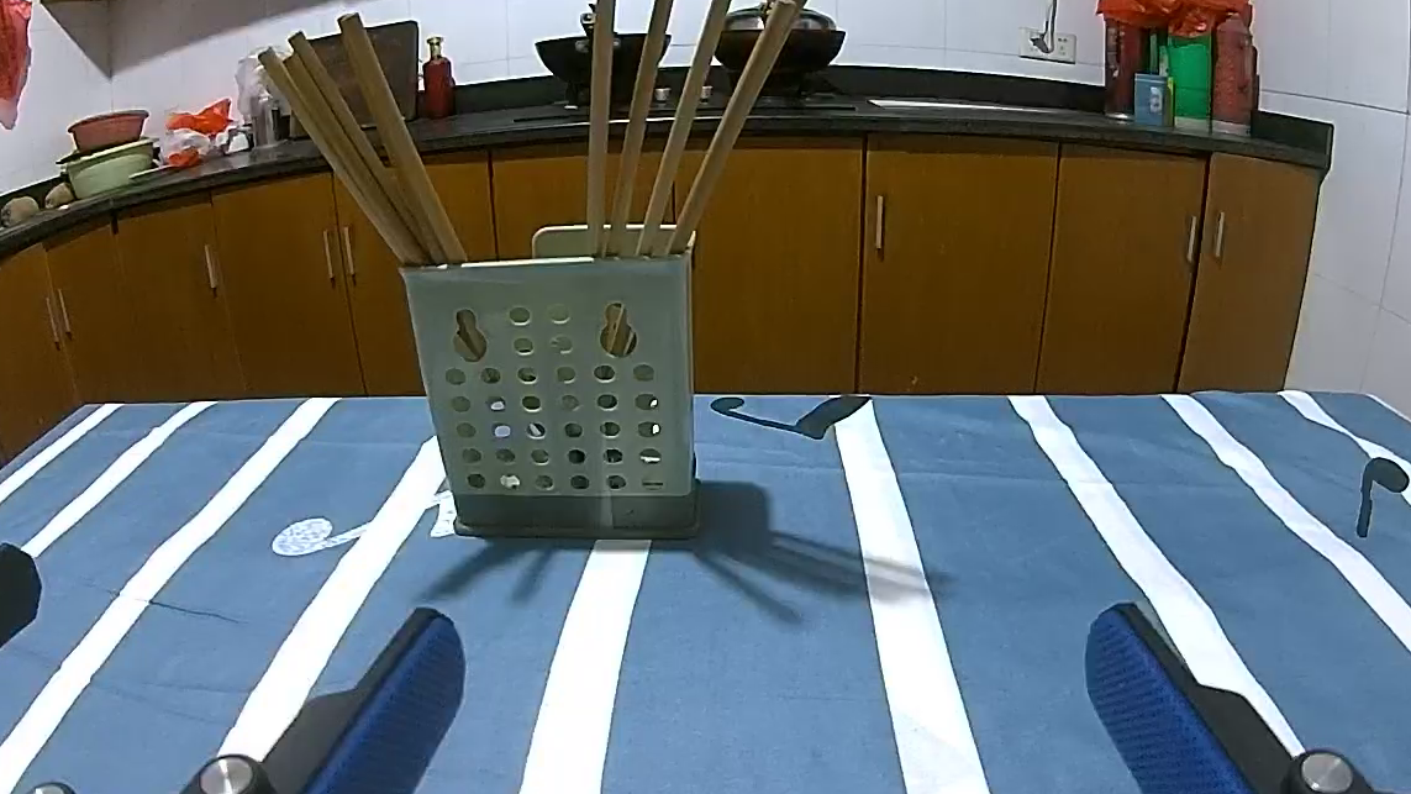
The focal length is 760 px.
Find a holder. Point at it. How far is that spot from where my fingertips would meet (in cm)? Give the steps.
Where the fingertips would meet: at (783, 615), depth ≈ 12.9 cm
Holder: at (558, 362), depth ≈ 33.7 cm
Ahead = object depth - fingertip depth = 33.7 - 12.9 = 20.8 cm
Right of the fingertips ≈ -10.1 cm
Down from the fingertips ≈ -5.7 cm
Total distance = sqrt(ahead^2 + right^2 + down^2) = sqrt(20.8^2 + (-10.1)^2 + (-5.7)^2) = 23.8 cm
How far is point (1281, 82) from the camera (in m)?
1.591
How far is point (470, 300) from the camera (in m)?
0.320
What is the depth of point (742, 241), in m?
1.539
